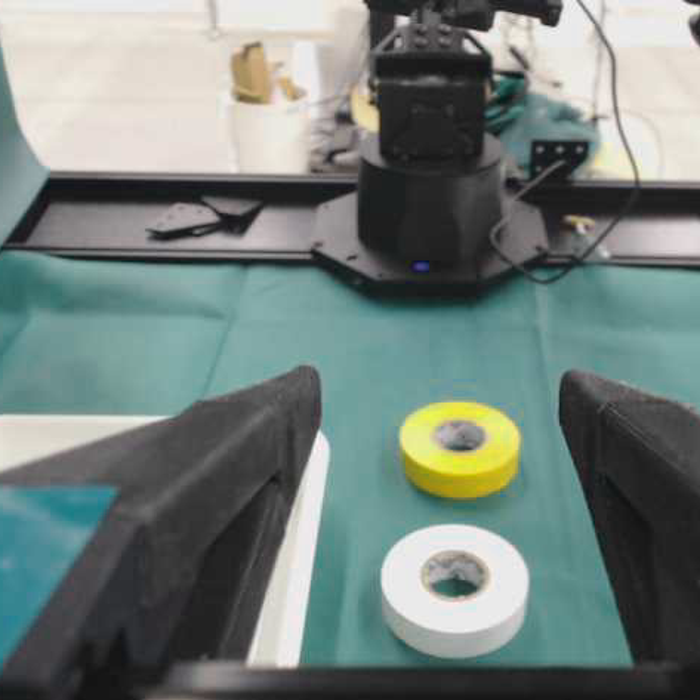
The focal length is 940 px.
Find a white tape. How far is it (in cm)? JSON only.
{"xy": [437, 558], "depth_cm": 49.6}
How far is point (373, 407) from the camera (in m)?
0.638
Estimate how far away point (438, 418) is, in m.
0.597
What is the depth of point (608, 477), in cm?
13.9
